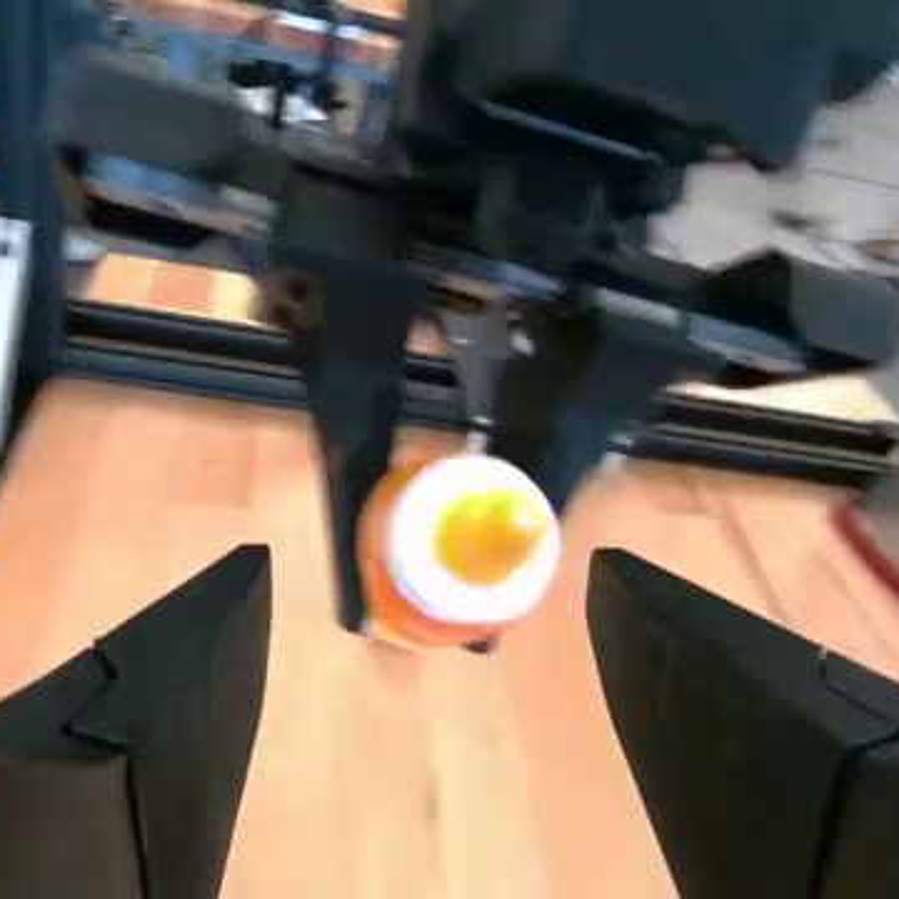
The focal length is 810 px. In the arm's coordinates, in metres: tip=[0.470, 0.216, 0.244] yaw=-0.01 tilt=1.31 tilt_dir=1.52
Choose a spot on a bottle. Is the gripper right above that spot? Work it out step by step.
Bottle: at (455, 540)
Spot straight below the gripper: below the picture
Error right in the picture ≈ 0.006 m
Error up in the picture ≈ 0.020 m
Picture right, in the arm's axes = (cos(yaw), sin(yaw)) = (cos(-0.01), sin(-0.01)) = (1.000, -0.010)
Picture up, in the arm's axes = (-sin(yaw), cos(yaw)) = (0.010, 1.000)
Move = error right × picture right + error up × picture up = 0.006 × (1.000, -0.010) + 0.020 × (0.010, 1.000) = (0.006, 0.020) m
New position = tip + move = (0.470, 0.216) + (0.006, 0.020) = (0.476, 0.236) m
Length of the move = √(0.006² + 0.020²) = 0.021 m
Lined up (within 0.02 m)? 0.021 ≥ 0.02, so no
